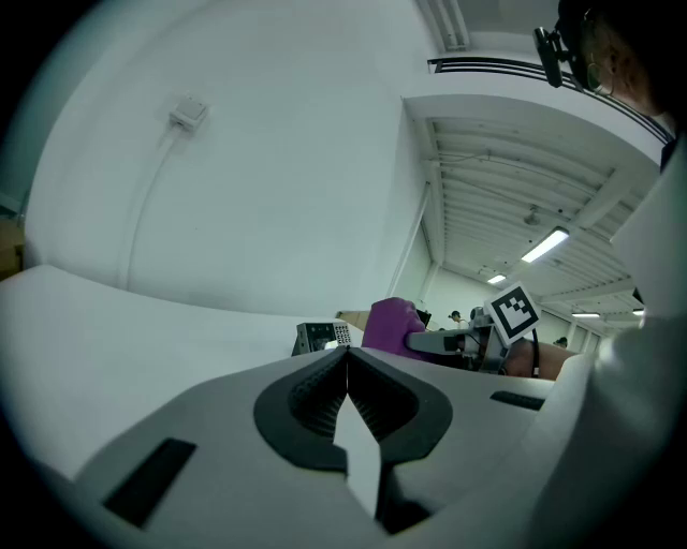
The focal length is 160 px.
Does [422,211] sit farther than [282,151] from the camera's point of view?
Yes

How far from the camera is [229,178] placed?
0.40 metres

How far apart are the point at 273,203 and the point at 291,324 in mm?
453

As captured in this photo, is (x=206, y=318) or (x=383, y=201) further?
(x=383, y=201)

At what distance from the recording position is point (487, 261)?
3272mm

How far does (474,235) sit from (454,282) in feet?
4.87

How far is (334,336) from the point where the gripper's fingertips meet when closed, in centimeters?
30.7

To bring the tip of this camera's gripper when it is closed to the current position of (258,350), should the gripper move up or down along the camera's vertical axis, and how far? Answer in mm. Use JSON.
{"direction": "down", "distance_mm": 133}

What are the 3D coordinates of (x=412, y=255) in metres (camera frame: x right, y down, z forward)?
(1.214, -0.314, 2.759)

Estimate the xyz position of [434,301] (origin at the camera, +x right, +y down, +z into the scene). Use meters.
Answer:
(2.316, 0.743, 3.856)

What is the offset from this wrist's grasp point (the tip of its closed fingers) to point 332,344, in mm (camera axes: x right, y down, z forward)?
(-38, 121, 264)

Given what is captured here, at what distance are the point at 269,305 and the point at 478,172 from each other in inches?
97.11

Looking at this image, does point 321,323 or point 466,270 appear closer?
point 321,323

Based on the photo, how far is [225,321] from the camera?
0.39 metres

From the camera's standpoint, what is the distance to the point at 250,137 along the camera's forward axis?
39.1 centimetres

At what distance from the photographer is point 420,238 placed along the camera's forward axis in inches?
111.62

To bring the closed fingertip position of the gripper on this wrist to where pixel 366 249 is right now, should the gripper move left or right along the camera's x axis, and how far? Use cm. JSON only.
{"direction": "right", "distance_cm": 15.3}

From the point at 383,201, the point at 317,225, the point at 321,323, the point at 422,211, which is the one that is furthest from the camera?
the point at 422,211

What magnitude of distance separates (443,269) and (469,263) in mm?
817

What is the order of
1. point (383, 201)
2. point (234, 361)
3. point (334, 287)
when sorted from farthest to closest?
point (383, 201) > point (334, 287) > point (234, 361)

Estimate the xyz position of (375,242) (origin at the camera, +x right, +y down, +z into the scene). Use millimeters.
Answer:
(240, -240, 1250)

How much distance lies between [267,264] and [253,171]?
349 millimetres

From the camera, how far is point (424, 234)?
303.2 cm

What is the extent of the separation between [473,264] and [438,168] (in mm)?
3325

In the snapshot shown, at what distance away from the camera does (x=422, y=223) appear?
277.3 centimetres

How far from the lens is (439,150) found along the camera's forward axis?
1.45 meters

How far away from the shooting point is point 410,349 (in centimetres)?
23.2
